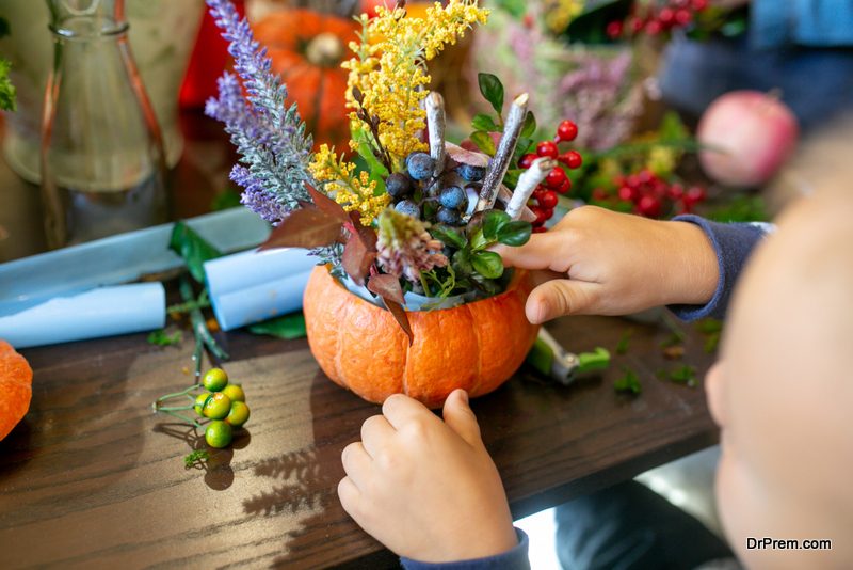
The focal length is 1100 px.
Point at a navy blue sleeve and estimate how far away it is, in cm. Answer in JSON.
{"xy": [727, 260], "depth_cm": 64.7}
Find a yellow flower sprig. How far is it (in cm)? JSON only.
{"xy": [348, 185], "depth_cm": 57.9}
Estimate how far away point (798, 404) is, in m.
0.470
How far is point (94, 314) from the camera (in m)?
0.678
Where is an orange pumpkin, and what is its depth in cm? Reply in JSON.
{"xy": [433, 348], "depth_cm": 60.5}
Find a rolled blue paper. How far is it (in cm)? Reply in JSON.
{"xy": [257, 285], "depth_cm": 69.9}
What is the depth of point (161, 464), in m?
0.608
